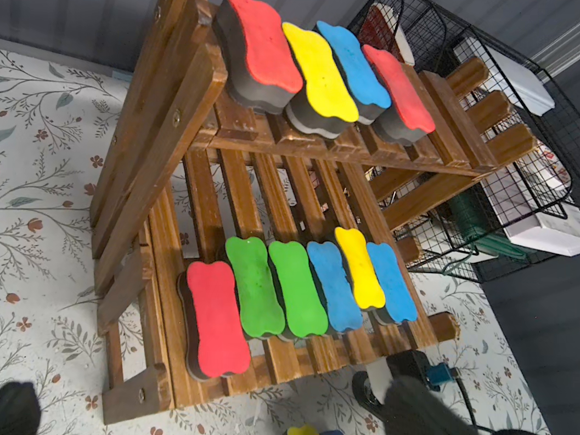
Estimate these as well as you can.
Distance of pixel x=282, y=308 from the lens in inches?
11.0 inches

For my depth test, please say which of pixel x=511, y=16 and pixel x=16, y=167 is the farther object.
Pixel x=511, y=16

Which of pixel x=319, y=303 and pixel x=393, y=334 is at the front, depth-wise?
Pixel x=319, y=303

